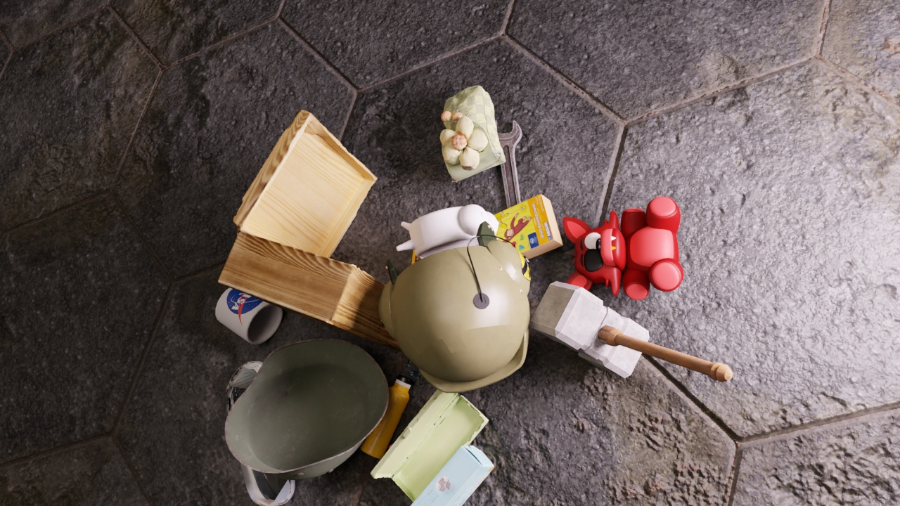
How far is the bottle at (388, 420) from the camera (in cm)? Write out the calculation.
Edge pixels: (408, 378), (370, 455)
Real size ~ 15.3 cm
Size in the image = sqrt((408 - 370)**2 + (455 - 378)**2) = 86 px
Focal length ~ 650 px
Distance from the camera = focal length * real size / size in the image = 650 * 15.3 / 86 = 115.6 cm
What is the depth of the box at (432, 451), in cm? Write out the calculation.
Edge pixels: (467, 399), (397, 485)
Real size ~ 18.3 cm
Size in the image = sqrt((467 - 397)**2 + (485 - 399)**2) = 111 px
Distance from the camera = focal length * real size / size in the image = 650 * 18.3 / 111 = 107.2 cm
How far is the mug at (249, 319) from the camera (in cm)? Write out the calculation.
Edge pixels: (216, 303), (277, 329)
Real size ~ 13.1 cm
Size in the image = sqrt((277 - 216)**2 + (329 - 303)**2) = 66 px
Distance from the camera = focal length * real size / size in the image = 650 * 13.1 / 66 = 129.0 cm
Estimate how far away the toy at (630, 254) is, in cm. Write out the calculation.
Edge pixels: (562, 220), (681, 220)
Real size ~ 19.5 cm
Size in the image = 681 - 562 = 119 px
Distance from the camera = focal length * real size / size in the image = 650 * 19.5 / 119 = 106.5 cm
